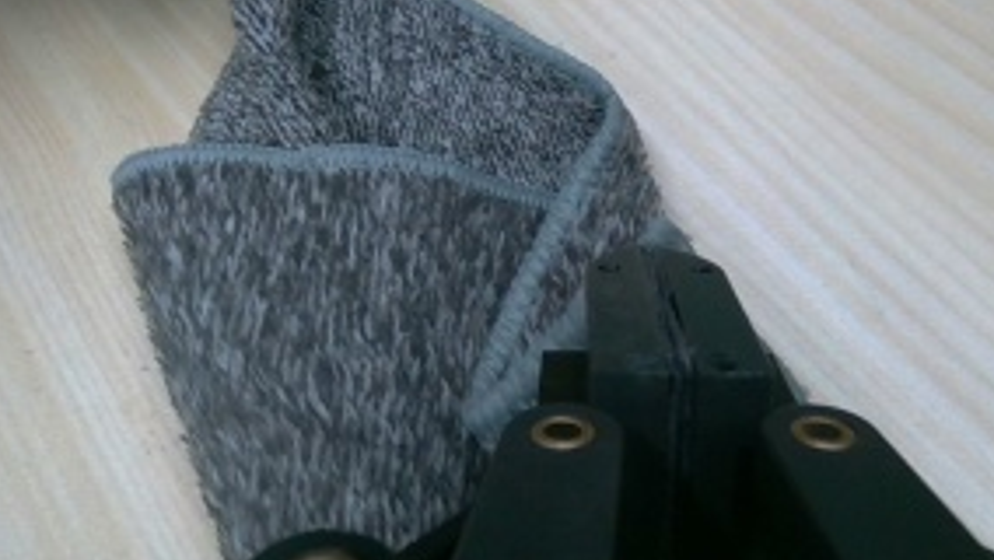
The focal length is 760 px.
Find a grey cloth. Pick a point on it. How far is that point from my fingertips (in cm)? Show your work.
Where the fingertips would meet: at (643, 302), depth ≈ 11.2 cm
Grey cloth: at (369, 225), depth ≈ 16.4 cm
Forward = object depth - fingertip depth = 16.4 - 11.2 = 5.2 cm
Right of the fingertips ≈ -5.5 cm
Down from the fingertips ≈ -1.4 cm
Distance = √(forward² + right² + down²) = √(5.2² + (-5.5)² + (-1.4)²) = 7.7 cm
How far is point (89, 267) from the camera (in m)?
0.18
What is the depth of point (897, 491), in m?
0.06
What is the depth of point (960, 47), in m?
0.20
